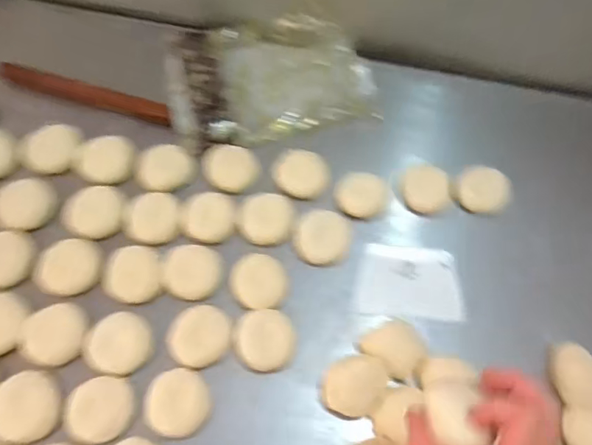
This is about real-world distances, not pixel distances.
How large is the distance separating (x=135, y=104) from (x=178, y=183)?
17.0 centimetres

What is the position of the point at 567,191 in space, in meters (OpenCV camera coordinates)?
(0.441, -0.051, 0.845)

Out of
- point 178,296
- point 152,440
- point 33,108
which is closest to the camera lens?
point 152,440

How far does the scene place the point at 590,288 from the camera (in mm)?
670

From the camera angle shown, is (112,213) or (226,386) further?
(112,213)

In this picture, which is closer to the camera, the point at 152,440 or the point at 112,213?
the point at 152,440

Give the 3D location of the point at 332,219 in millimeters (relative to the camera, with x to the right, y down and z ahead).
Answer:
(45, -3, 639)

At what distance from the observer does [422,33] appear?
2.743ft

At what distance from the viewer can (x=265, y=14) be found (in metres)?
0.84

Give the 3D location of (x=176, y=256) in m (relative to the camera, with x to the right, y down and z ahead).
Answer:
(-0.145, 0.042, 0.632)

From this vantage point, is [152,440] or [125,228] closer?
[152,440]

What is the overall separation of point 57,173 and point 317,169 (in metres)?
0.35

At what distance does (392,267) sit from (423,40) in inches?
15.99

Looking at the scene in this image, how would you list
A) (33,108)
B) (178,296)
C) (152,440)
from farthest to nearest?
(33,108) > (178,296) > (152,440)

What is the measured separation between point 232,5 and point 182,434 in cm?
63.8

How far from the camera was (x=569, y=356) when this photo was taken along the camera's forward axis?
58.6 centimetres

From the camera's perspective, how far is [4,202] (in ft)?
2.15

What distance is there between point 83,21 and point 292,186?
56.5cm

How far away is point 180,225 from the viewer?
2.141ft

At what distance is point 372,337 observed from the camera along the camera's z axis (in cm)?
59.2

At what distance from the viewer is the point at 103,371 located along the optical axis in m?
0.58

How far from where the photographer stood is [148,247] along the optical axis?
2.076 feet

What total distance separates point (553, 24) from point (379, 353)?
541 millimetres
